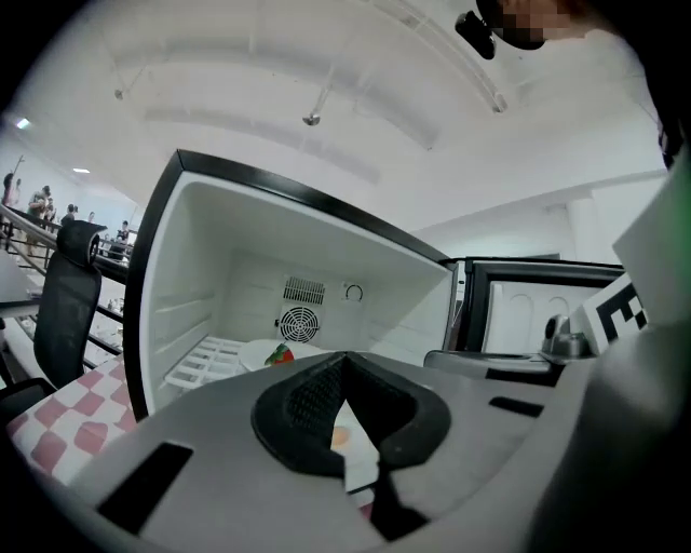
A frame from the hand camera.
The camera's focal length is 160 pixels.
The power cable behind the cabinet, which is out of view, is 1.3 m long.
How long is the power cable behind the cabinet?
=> 1.3 m
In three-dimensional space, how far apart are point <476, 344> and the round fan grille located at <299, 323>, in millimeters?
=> 310
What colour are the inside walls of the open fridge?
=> The inside walls are white.
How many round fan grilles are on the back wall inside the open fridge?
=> One
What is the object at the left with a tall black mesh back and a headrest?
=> An office chair
